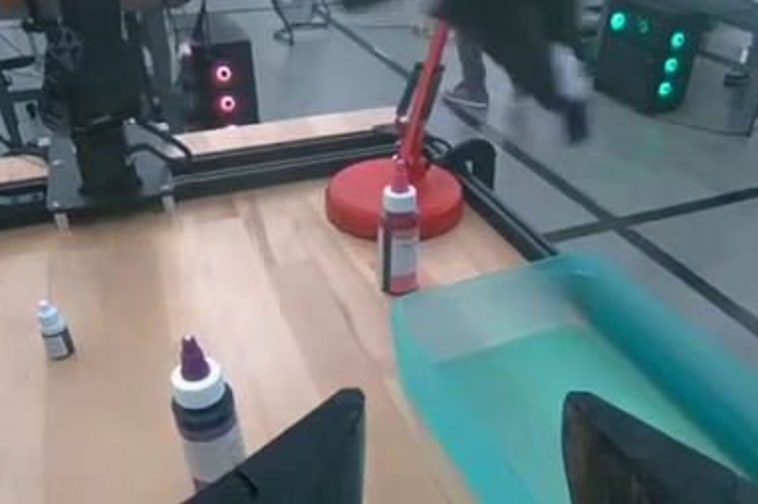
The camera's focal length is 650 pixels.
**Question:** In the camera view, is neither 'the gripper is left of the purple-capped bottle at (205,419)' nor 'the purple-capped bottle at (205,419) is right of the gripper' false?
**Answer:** no

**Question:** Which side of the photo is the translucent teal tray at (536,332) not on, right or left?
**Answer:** left

